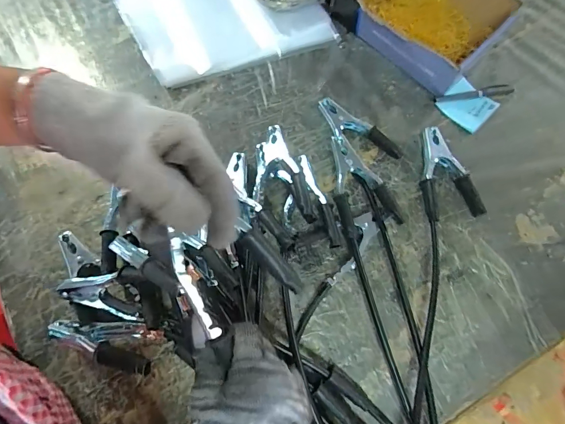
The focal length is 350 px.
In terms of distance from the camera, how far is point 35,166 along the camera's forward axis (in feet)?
1.732

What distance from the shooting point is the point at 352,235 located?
45.6 centimetres

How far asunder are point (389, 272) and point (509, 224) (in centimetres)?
19.2

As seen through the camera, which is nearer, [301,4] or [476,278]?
[476,278]

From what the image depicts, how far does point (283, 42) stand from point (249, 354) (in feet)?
1.717

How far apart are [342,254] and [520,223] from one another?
0.264 metres

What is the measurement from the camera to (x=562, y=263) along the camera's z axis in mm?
494

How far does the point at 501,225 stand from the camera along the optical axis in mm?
505

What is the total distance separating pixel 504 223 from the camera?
1.661 feet

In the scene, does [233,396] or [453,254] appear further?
[453,254]

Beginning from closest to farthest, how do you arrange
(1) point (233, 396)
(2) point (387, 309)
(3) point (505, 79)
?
(1) point (233, 396)
(2) point (387, 309)
(3) point (505, 79)

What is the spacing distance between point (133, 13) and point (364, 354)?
25.94 inches

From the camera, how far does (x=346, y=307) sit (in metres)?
0.467

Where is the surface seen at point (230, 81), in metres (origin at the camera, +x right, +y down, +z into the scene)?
(-0.084, -0.214, 0.576)

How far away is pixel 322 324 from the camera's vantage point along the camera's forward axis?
45.9 centimetres

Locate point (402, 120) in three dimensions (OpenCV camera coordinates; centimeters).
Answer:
(19.1, -14.6, 56.0)

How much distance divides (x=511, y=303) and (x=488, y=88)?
0.341 metres

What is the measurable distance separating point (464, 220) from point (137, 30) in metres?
0.612

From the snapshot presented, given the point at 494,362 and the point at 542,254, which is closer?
the point at 494,362

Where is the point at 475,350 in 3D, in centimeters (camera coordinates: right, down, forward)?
(24.9, 17.8, 45.3)

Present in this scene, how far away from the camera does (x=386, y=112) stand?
56.2cm

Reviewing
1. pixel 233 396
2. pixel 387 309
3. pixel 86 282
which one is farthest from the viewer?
pixel 387 309

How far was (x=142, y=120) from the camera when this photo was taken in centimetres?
22.4
